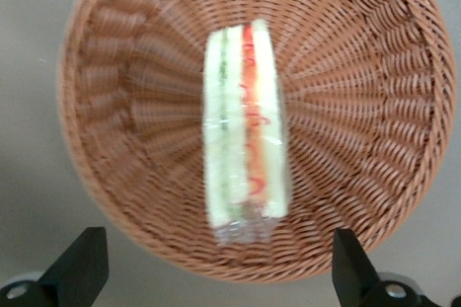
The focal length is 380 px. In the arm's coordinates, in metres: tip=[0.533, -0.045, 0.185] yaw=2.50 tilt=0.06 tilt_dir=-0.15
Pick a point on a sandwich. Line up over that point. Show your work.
Sandwich: pixel (245, 134)
Spot straight below the gripper: (236, 179)
Offset right in the image ~ 0.005 m
Offset up in the image ~ 0.022 m
Image right, in the arm's axes = (cos(yaw), sin(yaw)) = (cos(2.50), sin(2.50)) = (-0.801, 0.598)
Image up, in the arm's axes = (-sin(yaw), cos(yaw)) = (-0.598, -0.801)
Move = offset right * image right + offset up * image up = 0.005 * (-0.801, 0.598) + 0.022 * (-0.598, -0.801) = (-0.017, -0.015) m
New position = tip + move = (0.533, -0.045) + (-0.017, -0.015) = (0.516, -0.060) m
Length of the move = sqrt((-0.017)**2 + (-0.015)**2) = 0.023 m
Lined up before the move (within 0.02 m)? 0.023 >= 0.02, so no
